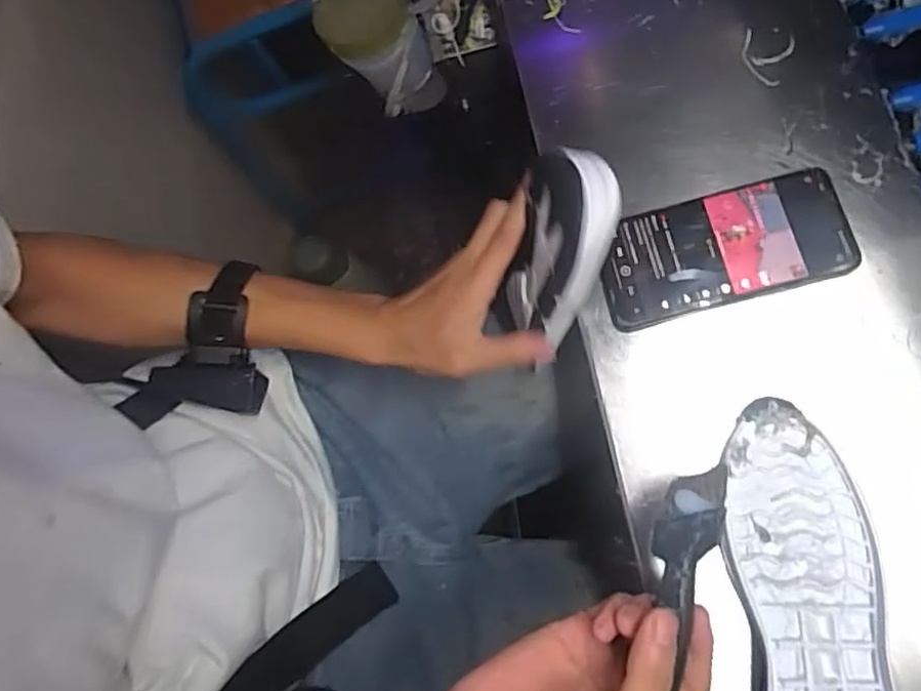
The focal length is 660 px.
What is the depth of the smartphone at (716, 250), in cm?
42.8
